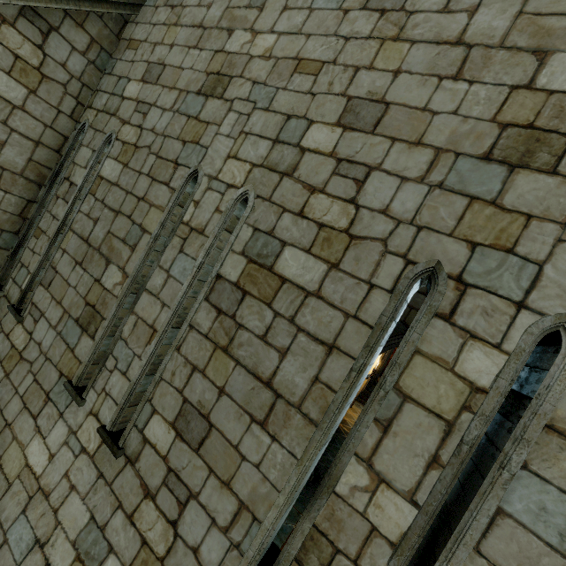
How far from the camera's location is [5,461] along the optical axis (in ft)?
13.1

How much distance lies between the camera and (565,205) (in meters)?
2.22

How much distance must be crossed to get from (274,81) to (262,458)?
4417 millimetres

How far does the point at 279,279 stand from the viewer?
3.08m

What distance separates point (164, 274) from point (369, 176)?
2806 millimetres

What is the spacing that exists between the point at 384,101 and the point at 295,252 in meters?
1.85

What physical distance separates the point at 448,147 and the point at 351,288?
1.60 meters

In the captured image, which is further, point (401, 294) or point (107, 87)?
point (107, 87)

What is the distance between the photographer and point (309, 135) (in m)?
3.29

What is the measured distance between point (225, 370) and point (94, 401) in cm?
216

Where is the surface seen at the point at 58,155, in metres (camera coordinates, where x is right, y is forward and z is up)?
(-4.36, 5.51, 2.49)

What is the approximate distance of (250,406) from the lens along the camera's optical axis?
9.62 ft

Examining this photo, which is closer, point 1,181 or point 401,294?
point 401,294

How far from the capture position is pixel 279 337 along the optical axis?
295 centimetres

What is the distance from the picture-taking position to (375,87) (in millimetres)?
3074

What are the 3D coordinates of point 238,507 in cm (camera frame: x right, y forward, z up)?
(-44, 279, -221)

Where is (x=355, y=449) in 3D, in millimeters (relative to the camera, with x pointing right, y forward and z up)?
(625, 2455, -1446)

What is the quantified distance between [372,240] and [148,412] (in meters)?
3.27

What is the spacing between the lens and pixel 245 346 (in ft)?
10.1

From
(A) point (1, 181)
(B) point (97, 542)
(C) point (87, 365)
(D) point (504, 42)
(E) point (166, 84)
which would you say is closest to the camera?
(D) point (504, 42)

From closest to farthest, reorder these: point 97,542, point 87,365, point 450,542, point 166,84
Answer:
point 450,542, point 97,542, point 87,365, point 166,84

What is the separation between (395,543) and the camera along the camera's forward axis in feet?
7.32
